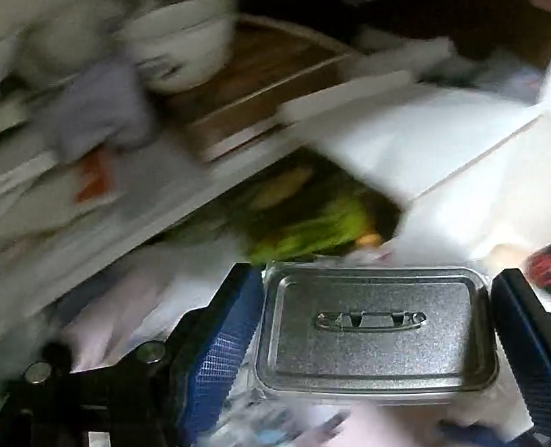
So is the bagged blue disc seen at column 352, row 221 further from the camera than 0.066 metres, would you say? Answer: not in frame
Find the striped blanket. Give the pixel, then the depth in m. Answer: striped blanket not visible
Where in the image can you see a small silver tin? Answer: column 376, row 331
